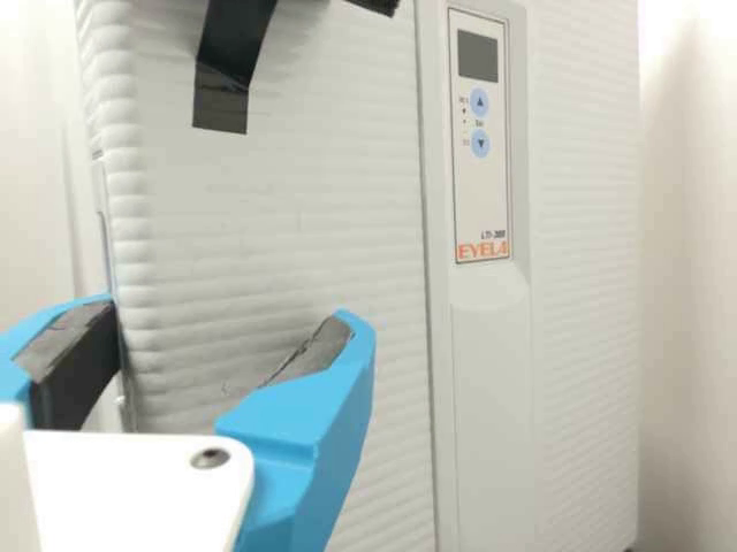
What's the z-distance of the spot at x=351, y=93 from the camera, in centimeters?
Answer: about 17.8 centimeters
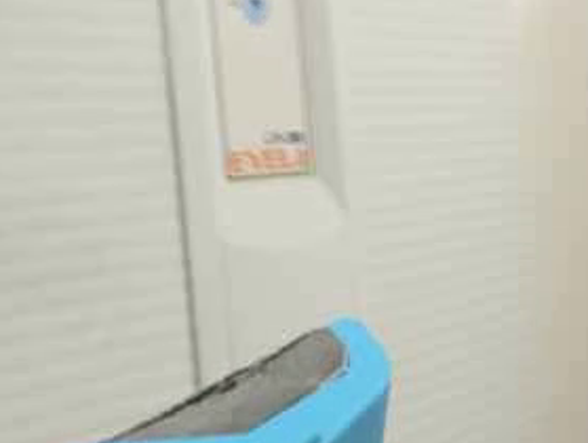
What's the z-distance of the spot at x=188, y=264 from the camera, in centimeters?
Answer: about 25.3 centimeters
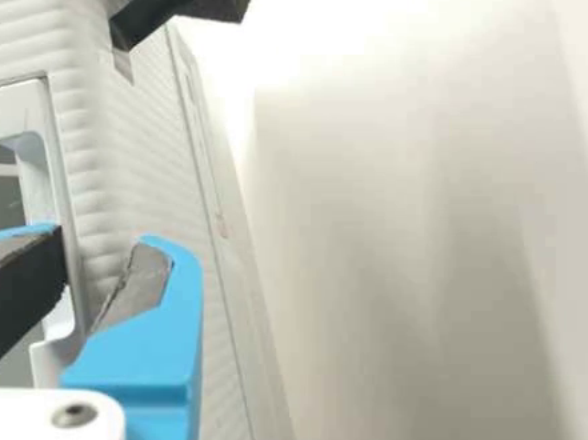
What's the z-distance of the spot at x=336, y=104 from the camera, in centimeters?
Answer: about 41.0 centimeters
